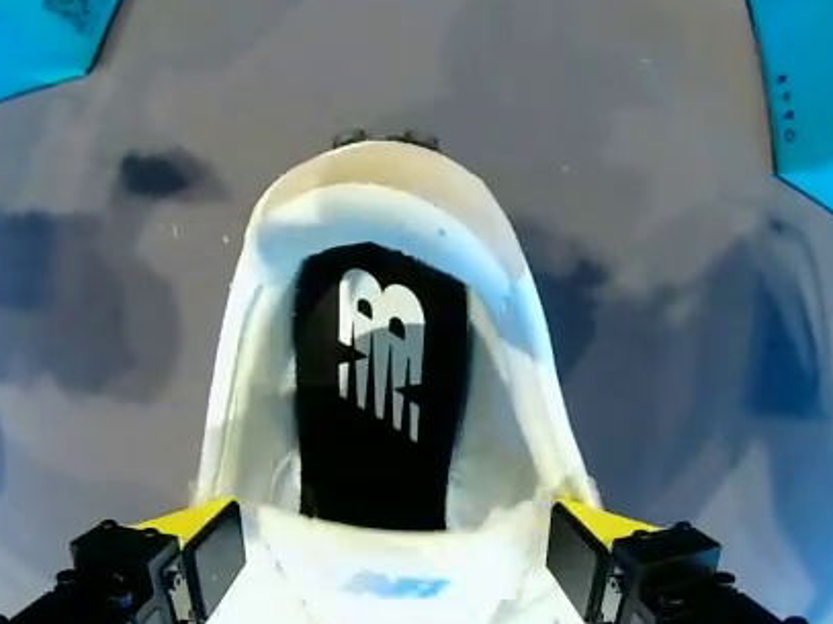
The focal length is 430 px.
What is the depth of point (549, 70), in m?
0.165
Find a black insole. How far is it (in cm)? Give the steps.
Pixel: (379, 328)
Edge pixels: (297, 386), (465, 386)
Size in pixels = 465 - 297 = 168 px
Actual size ~ 5.8 cm
Distance = focal length * actual size / size in pixels = 430 * 5.8 / 168 = 14.8 cm
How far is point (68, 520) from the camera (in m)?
0.206
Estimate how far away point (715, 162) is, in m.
0.169
